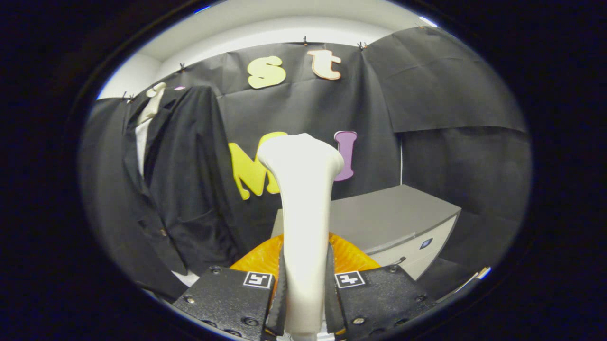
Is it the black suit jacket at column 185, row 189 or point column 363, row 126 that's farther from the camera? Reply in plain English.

In this photo, of the black suit jacket at column 185, row 189 and point column 363, row 126, the more distant one is point column 363, row 126.

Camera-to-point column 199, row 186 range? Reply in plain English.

The z-distance from the camera to point column 199, row 186 is 0.265 m.

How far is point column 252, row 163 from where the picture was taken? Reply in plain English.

Point column 252, row 163 has a depth from the camera of 0.640 m.

